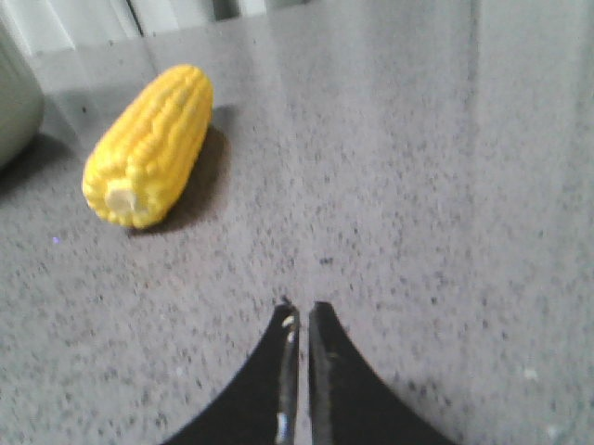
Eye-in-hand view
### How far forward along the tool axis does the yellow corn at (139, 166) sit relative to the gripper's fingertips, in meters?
Approx. 0.118m.

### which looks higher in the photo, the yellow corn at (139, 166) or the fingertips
The yellow corn at (139, 166) is higher in the photo.

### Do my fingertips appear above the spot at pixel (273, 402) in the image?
Yes.

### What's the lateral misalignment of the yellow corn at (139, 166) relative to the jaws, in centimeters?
Approximately 7.7cm to the left.

